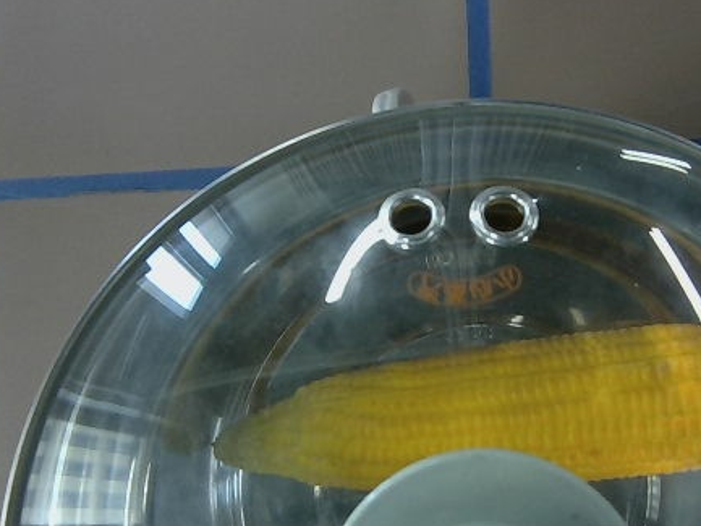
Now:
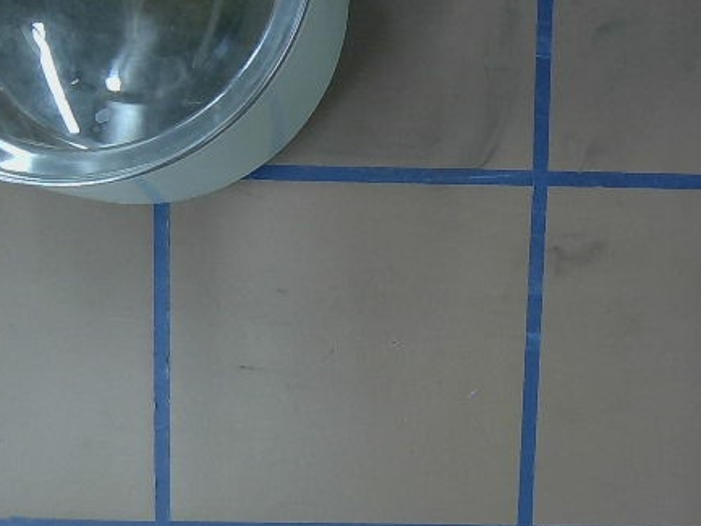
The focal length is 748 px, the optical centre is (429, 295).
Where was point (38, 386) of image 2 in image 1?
out of view
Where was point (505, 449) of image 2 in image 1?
out of view
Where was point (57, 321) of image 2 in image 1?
out of view
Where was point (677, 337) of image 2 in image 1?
out of view
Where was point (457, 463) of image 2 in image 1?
out of view
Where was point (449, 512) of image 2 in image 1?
out of view
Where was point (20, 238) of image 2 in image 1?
out of view
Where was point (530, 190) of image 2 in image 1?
out of view
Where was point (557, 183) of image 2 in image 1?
out of view
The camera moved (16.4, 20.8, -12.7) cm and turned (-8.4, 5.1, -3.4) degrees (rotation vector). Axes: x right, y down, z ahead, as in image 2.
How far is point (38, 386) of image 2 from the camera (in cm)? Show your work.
Same point in image 1: out of view, so can't triangulate
Estimated depth ≈ 49.1 cm
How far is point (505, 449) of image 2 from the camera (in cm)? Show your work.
Same point in image 1: out of view, so can't triangulate
Estimated depth ≈ 50.1 cm
